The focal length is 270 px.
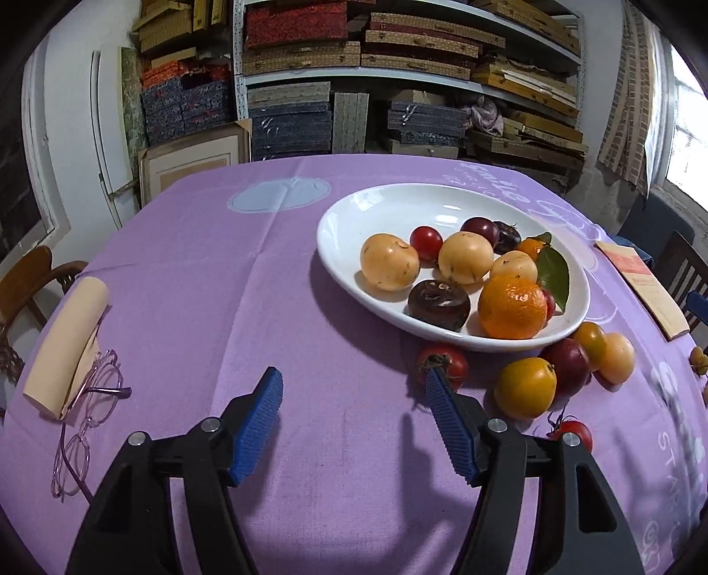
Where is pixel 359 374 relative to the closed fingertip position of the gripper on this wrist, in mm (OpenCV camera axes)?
(2, 10, 33)

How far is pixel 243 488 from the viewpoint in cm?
10.6

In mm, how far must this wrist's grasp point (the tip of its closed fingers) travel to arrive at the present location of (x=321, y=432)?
41

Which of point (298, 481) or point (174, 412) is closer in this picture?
point (298, 481)

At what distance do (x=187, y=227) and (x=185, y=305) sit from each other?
179 mm

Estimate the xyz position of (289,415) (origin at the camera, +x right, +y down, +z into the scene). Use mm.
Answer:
(-38, 65, 141)

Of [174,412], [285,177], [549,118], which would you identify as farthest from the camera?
[549,118]

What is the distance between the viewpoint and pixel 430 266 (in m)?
0.232

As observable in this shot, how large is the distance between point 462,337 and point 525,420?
0.074 meters

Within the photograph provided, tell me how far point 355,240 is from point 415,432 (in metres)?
0.177

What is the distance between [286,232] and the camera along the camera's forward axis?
29.3 cm

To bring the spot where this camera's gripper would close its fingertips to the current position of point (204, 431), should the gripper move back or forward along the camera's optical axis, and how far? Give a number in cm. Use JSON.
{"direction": "back", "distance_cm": 6.3}

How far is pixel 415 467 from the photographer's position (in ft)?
0.393

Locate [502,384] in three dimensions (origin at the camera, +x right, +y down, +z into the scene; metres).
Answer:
(0.081, 0.045, 0.129)

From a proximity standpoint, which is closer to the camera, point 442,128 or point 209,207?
point 209,207

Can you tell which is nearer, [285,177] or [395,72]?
[285,177]

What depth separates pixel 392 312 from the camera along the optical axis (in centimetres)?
14.8

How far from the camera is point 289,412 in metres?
0.143

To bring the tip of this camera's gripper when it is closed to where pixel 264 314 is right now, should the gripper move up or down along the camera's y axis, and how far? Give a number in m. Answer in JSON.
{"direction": "up", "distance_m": 0.025}

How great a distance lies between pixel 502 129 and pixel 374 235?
150.5cm

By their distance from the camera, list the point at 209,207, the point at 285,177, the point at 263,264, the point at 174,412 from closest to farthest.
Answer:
the point at 174,412, the point at 263,264, the point at 209,207, the point at 285,177

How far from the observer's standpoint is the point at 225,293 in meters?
0.216

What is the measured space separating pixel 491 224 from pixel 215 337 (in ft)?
0.835

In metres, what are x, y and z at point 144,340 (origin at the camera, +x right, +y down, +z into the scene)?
(-0.175, 0.032, 0.173)

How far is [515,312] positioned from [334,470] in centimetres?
13.4

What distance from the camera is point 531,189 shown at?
0.494 m

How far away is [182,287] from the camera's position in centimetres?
22.3
